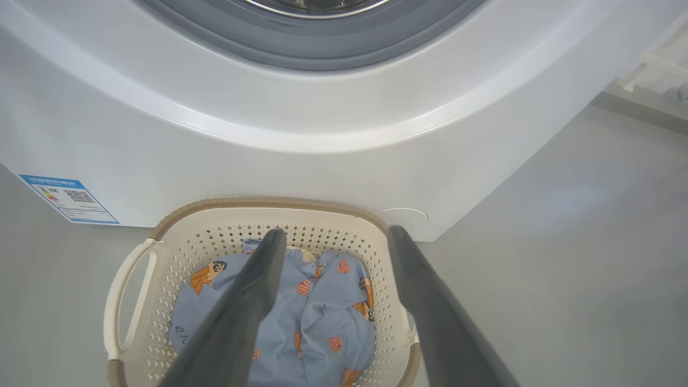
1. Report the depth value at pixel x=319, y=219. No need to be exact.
14 in.
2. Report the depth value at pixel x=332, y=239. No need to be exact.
15 in.
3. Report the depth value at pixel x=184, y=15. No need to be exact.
7 in.
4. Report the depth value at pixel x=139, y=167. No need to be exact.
11 in.
